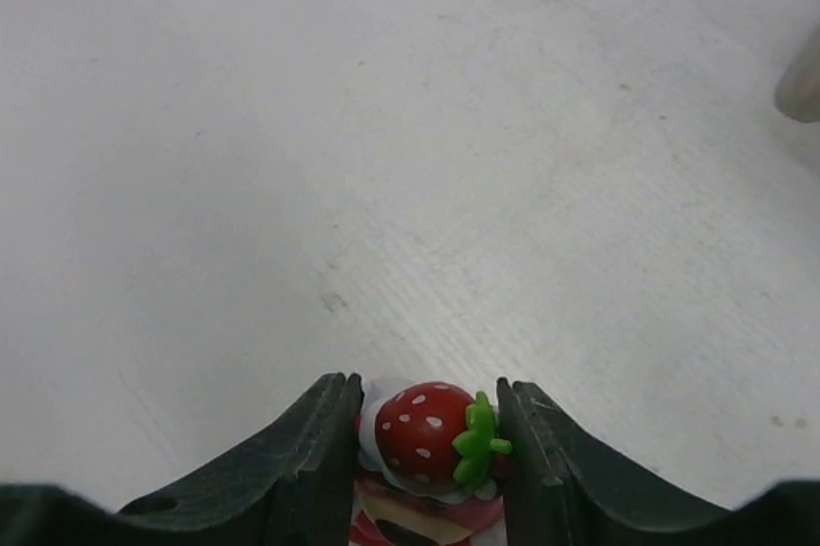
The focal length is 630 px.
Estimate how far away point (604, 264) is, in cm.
20.6
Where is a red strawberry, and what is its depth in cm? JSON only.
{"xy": [422, 420], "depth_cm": 11.6}
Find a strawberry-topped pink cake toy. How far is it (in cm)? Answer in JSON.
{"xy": [431, 450], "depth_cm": 11.5}
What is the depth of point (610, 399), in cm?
19.1
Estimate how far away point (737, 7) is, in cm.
23.9
